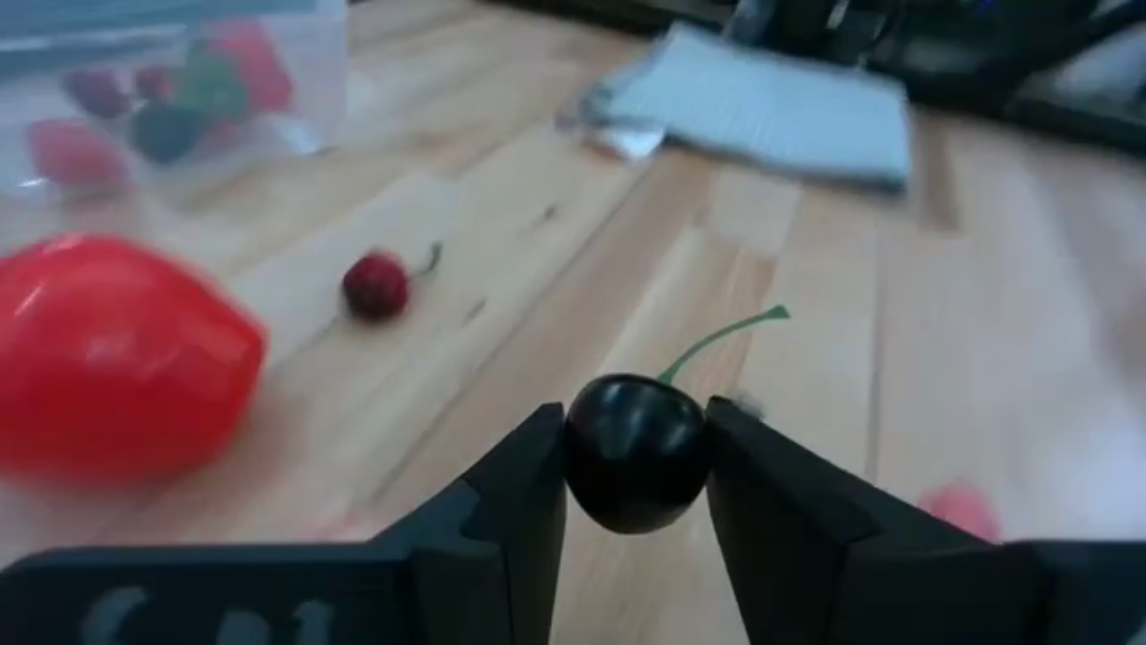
Q: For horizontal centring in the photo, must the tiny red cherry located at 375,285 travel left or right?
A: Right
Q: Where is the small dark cherry located at 631,482 vertically in the frame compared to the tiny red cherry located at 375,285, up or down?
A: Down
Q: The small dark cherry located at 631,482: which way does the tiny red cherry located at 375,285 have to move to get there, right or left?
A: Right
